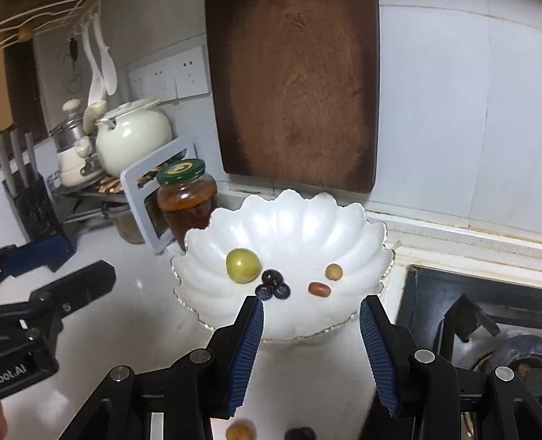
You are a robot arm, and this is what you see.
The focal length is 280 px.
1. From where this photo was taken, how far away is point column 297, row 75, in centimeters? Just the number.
34.6
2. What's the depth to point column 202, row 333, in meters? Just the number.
0.336
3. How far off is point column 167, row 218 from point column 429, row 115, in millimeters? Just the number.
417
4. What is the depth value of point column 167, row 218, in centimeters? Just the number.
43.7
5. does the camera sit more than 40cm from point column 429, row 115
no
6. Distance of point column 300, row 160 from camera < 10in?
no
